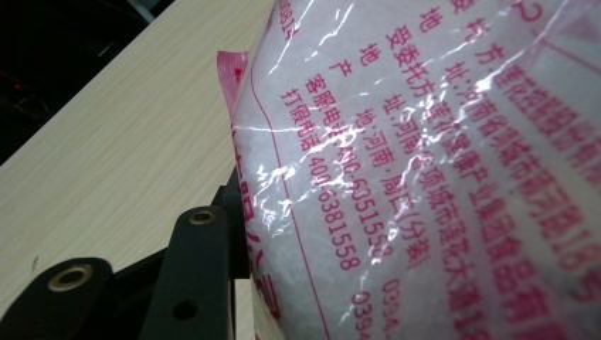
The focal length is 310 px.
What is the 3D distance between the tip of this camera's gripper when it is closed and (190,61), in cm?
27.7

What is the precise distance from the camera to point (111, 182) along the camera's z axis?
28.8 cm

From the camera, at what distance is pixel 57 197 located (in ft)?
1.033

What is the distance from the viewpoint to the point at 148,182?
266mm

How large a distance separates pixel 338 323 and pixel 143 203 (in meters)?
0.237

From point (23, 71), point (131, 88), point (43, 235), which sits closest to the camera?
point (43, 235)

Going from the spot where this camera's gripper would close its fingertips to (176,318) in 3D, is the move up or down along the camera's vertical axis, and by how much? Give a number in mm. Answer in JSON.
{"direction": "down", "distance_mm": 22}

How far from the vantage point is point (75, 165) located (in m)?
0.329

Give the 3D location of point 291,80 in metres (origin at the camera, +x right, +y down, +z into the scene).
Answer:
(-0.003, -0.025, 0.086)

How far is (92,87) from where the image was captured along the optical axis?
1.312 feet

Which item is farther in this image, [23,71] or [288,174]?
[23,71]

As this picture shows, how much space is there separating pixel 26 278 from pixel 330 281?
337 mm

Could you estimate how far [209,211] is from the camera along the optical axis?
0.081 metres

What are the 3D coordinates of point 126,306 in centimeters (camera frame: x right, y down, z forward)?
(-3.4, 2.7, 6.0)

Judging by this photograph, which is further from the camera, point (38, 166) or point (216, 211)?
point (38, 166)

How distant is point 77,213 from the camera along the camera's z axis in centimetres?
28.8

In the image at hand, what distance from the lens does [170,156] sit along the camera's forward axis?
0.881 ft

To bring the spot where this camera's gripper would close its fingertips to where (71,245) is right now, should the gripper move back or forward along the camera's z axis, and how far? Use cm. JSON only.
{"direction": "forward", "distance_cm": 15.9}

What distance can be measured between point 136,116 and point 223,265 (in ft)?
1.023

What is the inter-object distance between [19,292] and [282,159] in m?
0.329

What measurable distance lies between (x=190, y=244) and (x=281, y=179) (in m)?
0.027

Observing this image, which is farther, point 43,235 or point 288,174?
point 43,235

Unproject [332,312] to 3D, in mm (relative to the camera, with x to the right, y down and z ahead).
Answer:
(7, 30, 65)

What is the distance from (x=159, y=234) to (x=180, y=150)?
7.4 centimetres

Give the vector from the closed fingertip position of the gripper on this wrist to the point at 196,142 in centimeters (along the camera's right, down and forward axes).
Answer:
(-9.9, -2.6, 15.1)

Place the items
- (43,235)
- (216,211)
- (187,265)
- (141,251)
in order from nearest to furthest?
(187,265), (216,211), (141,251), (43,235)

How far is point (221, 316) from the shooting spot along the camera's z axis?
0.049m
